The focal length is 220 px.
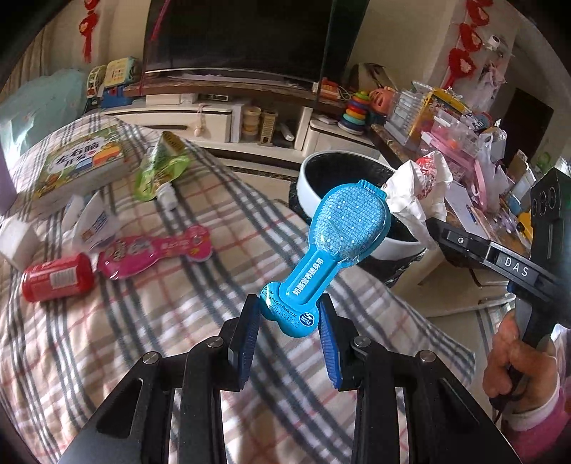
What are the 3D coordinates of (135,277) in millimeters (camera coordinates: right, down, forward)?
(-123, 26, 144)

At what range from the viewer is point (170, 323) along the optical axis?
0.448 feet

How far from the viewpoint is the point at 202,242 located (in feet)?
0.564

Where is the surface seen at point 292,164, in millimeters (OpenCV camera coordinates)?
(17, -445, 1168)

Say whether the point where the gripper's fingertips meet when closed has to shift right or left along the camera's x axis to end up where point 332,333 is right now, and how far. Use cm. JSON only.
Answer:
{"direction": "right", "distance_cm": 1.8}

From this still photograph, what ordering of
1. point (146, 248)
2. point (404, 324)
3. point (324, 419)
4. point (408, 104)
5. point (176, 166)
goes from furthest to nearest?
point (408, 104) → point (176, 166) → point (404, 324) → point (146, 248) → point (324, 419)

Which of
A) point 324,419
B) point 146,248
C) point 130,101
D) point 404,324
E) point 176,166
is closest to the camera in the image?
point 324,419

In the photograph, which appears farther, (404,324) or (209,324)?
(404,324)

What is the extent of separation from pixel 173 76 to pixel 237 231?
1.362 metres

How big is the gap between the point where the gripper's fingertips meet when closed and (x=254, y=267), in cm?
6.2

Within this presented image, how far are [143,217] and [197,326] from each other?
129 mm

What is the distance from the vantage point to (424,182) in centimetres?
15.4

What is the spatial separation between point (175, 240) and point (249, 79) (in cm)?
112.7

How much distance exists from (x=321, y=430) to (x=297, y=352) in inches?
2.53

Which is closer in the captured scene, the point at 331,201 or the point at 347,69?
the point at 331,201

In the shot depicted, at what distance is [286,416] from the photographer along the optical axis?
4.52 inches

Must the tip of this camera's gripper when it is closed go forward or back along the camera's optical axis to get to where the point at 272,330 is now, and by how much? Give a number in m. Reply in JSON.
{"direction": "forward", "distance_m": 0.021}

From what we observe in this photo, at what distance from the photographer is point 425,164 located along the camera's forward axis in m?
0.155

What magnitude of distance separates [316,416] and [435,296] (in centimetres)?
81.0

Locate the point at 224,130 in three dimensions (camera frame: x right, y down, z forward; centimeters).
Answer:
(-33.7, -59.6, 100.6)

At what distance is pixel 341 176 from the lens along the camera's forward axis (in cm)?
34.9

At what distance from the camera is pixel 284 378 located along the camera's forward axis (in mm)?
133

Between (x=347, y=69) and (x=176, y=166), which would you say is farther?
(x=347, y=69)

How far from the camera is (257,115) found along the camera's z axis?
99.9cm

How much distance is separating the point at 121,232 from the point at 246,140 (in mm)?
1099

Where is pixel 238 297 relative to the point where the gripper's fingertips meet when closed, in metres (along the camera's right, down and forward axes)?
(-0.038, 0.005, 0.031)

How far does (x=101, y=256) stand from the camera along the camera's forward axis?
5.24 inches
